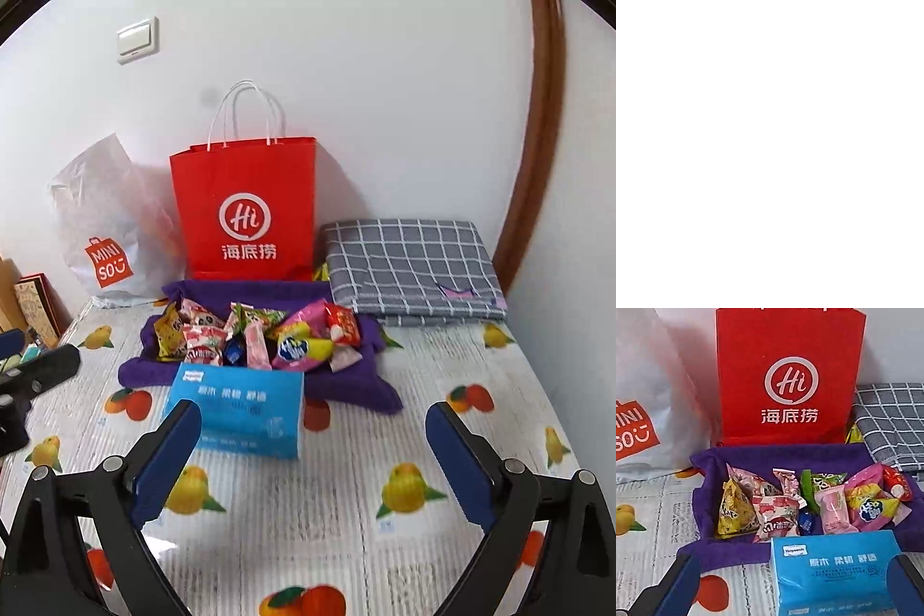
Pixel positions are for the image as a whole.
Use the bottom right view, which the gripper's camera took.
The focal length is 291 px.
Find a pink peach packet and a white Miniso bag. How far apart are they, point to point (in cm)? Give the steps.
Pink peach packet: pixel (833, 513), depth ≈ 37.4 cm
White Miniso bag: pixel (619, 390), depth ≈ 33.1 cm
Offset across the image ≈ 33.4 cm
Depth offset = 37.4 - 33.1 = 4.3 cm
Distance = sqrt(offset across the image^2 + depth offset^2) = sqrt(33.4^2 + 4.3^2) = 33.7 cm
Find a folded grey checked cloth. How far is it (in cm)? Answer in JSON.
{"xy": [920, 423], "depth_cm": 56.5}
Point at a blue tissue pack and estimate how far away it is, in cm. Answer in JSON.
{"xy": [832, 579], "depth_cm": 29.4}
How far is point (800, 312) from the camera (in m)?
0.360
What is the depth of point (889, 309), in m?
0.477
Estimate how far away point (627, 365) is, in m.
0.308
